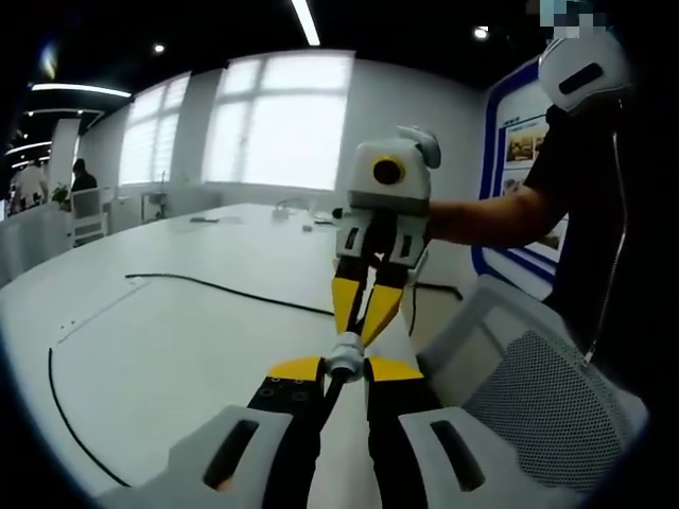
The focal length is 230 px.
| the spot at (x=471, y=91) distance from lens | 1.71 m |
| the spot at (x=379, y=169) distance from lens | 0.18 m |
| the gland at pixel (x=345, y=355) distance from lens | 0.11 m |
| the spot at (x=475, y=176) distance from lens | 2.00 m |
| the spot at (x=266, y=196) distance from lens | 2.36 m |
| the spot at (x=404, y=240) distance from lens | 0.19 m |
| estimated depth of the spot at (x=477, y=135) | 1.86 m |
| range to the spot at (x=264, y=138) | 2.19 m |
